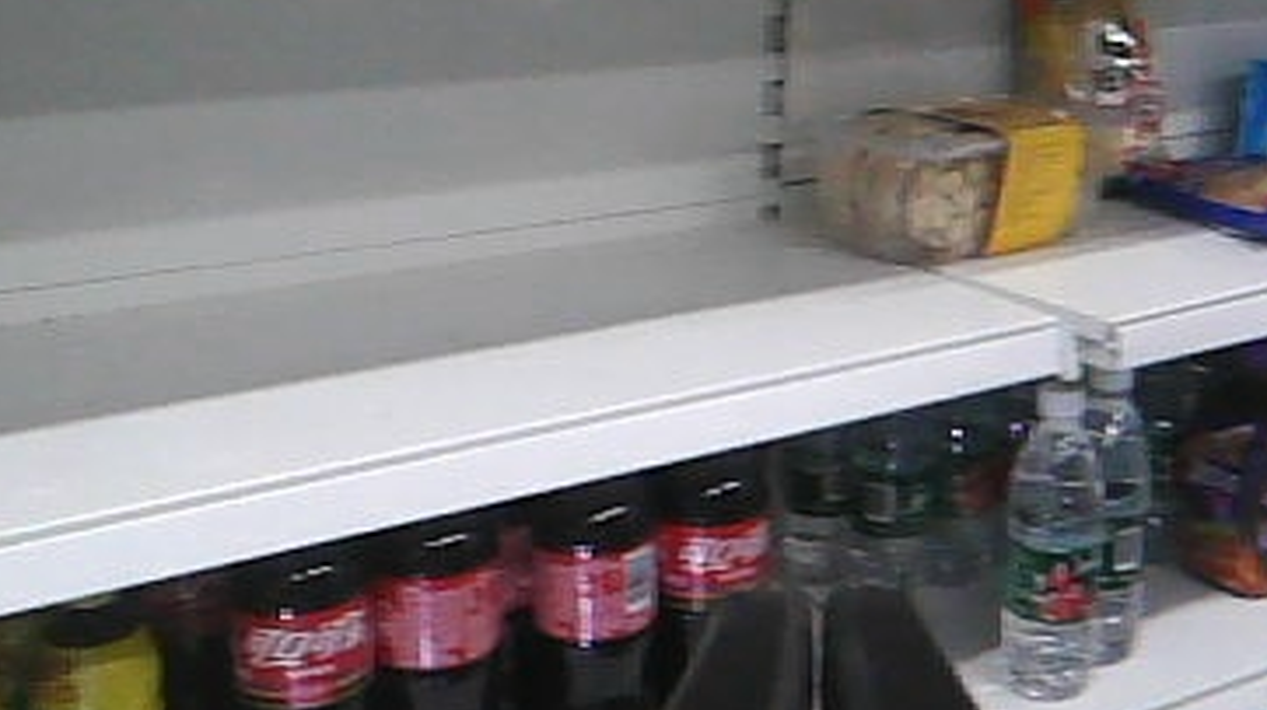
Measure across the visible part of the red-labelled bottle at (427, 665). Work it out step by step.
Actual size: about 7.0 cm
Endpoints: (378, 663), (497, 668)
Size in pixels = sqrt((497 - 378)^2 + (668 - 663)^2) = 119 px
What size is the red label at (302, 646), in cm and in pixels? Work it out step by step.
Actual size: about 5.5 cm
Endpoints: (299, 613), (310, 707)
Size in pixels = sqrt((310 - 299)^2 + (707 - 613)^2) = 95 px
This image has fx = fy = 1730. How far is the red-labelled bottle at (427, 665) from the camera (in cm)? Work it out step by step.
Depth = focal length * actual size / size in pixels = 1730 * 7.0 / 119 = 101.8 cm
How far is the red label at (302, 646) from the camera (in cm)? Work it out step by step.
Depth = focal length * actual size / size in pixels = 1730 * 5.5 / 95 = 100.2 cm
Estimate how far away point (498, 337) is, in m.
1.01
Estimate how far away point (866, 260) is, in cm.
118.5
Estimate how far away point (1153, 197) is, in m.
1.34
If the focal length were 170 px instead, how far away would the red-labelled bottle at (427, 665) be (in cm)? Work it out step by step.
Depth = focal length * actual size / size in pixels = 170 * 7.0 / 119 = 10.0 cm
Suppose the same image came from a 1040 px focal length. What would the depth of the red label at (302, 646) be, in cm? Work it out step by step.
Depth = focal length * actual size / size in pixels = 1040 * 5.5 / 95 = 60.2 cm
